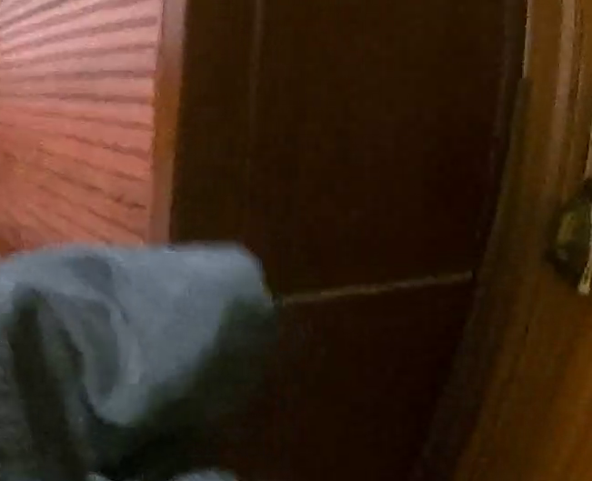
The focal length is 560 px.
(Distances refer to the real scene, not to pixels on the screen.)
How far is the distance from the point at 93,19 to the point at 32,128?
0.25 metres

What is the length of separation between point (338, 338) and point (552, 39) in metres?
0.52

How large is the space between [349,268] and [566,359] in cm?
35.5

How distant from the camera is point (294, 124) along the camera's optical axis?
0.49 metres

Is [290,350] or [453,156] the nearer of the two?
[290,350]

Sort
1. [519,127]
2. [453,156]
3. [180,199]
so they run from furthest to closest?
[519,127] → [453,156] → [180,199]

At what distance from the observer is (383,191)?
586 mm

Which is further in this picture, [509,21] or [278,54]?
[509,21]

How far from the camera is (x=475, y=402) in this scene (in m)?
0.79

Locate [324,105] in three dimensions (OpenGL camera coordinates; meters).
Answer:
(0.030, 0.123, -0.506)

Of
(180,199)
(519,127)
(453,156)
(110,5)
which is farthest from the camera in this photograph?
(519,127)

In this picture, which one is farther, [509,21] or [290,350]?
[509,21]

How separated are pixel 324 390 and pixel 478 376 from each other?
0.997 feet

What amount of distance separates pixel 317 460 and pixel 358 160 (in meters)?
0.35

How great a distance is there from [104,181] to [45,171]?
0.19m

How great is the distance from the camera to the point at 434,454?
80.6 centimetres

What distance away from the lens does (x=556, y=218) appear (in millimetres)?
698

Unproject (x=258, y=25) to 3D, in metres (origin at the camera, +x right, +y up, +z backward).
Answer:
(-0.022, 0.179, -0.442)

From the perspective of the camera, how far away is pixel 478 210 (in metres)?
0.72

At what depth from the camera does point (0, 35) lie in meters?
0.82

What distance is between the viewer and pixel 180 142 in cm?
43.3

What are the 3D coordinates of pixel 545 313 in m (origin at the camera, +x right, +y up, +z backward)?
(0.346, -0.081, -0.713)

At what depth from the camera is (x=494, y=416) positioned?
76.8 centimetres
